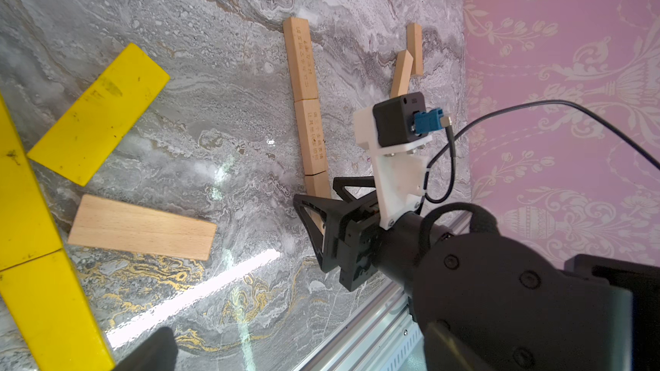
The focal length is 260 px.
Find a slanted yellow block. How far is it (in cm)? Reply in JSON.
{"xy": [78, 143], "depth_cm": 15.4}
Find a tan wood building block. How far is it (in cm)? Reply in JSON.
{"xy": [414, 30], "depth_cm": 41.6}
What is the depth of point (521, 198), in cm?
64.4
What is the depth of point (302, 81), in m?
0.267
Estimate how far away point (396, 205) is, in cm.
20.5
